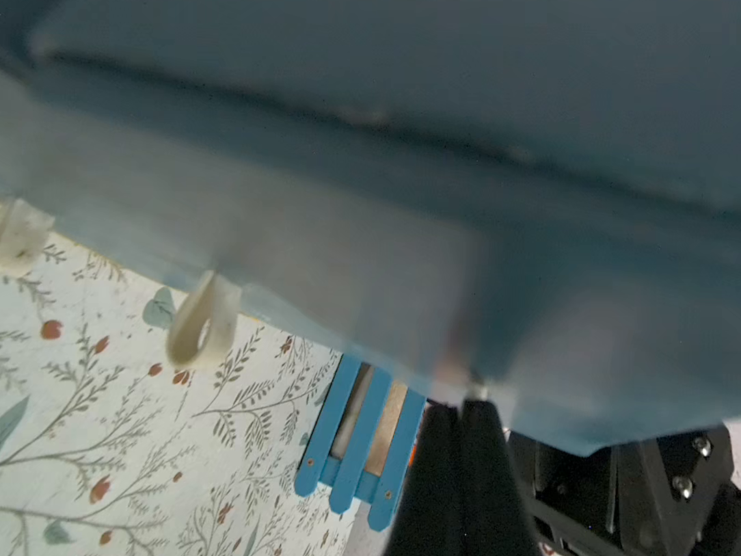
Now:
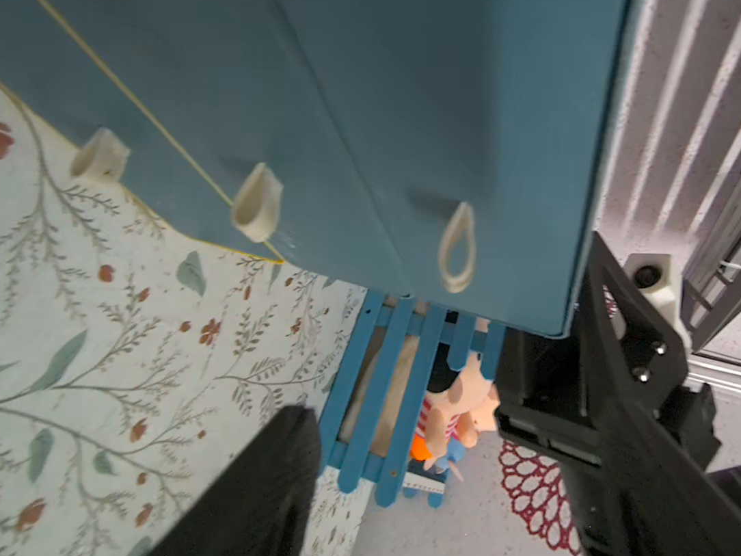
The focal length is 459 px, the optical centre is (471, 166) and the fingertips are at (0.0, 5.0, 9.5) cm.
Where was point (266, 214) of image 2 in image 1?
[218, 333]
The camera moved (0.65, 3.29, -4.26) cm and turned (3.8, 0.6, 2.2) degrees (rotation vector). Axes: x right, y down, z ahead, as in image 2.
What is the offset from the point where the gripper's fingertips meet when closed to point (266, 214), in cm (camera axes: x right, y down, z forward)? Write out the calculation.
Same point in image 1: (218, 333)
Lens distortion: small
With the camera's turn undone = (218, 333) rotated by (-3.8, -0.6, -2.2) degrees = (212, 380)
Disparity in y = 380 − 214 = 166 px
Pixels from centre = 380 − 166 = 214 px
Depth = (focal length × move down − pixels from centre × move ahead) ÷ disparity = (459 × 3.29 − 214 × (-4.26)) ÷ 166 = (1510.11 − (-911.64)) ÷ 166 = 2421.75 ÷ 166 = 14.6 cm
Right of the camera = (x − centre x) × depth ÷ focal length = (266 − 471) × 14.6 ÷ 459 = -6.5 cm
Down from the camera = (y − centre y) × depth ÷ focal length = (214 − 166) × 14.6 ÷ 459 = 1.5 cm
From the fingertips = (right, down, depth) − fingertips = (-6.5, 1.5, 14.6) − (0.0, 5.0, 9.5) = (-6.5, -3.5, 5.1) cm
Would the fingertips close on that exact spot? no
